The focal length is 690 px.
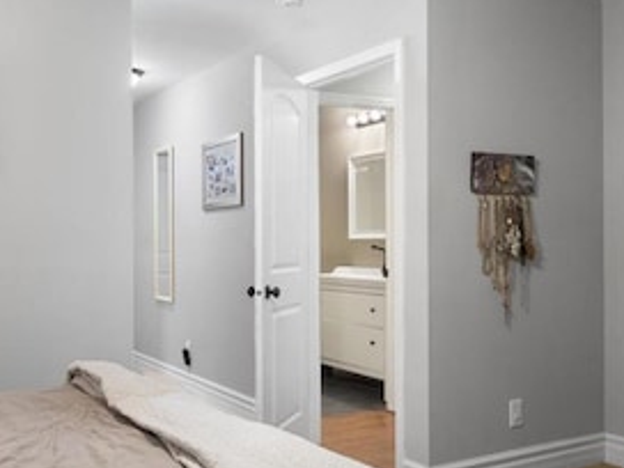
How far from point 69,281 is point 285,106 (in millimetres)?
1590

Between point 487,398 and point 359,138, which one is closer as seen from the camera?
point 487,398

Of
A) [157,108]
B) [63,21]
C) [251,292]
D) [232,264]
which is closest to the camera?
[63,21]

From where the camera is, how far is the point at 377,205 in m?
5.92

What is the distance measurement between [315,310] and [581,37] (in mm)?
2004

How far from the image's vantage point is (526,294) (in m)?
3.66

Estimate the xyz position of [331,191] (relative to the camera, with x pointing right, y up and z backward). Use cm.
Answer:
(13, 38, -616)

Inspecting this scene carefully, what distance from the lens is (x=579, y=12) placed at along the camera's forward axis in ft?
12.7

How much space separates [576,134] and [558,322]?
973mm

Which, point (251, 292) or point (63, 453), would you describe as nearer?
point (63, 453)

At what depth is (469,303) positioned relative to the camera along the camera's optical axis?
3.44 metres

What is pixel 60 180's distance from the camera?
316 centimetres

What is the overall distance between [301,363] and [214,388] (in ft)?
3.40

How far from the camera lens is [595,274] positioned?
13.0 ft

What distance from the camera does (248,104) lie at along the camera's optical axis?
4452 millimetres

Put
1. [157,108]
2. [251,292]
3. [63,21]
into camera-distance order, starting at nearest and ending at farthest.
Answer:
1. [63,21]
2. [251,292]
3. [157,108]

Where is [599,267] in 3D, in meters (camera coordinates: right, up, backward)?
(1.46, -0.17, -3.97)

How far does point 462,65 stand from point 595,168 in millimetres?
1033

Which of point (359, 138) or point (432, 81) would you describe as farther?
point (359, 138)

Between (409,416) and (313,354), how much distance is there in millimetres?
822

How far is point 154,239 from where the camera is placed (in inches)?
224

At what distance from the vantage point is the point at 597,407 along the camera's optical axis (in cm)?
397

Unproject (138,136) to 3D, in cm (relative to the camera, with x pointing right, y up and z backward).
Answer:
(-157, 88, -601)
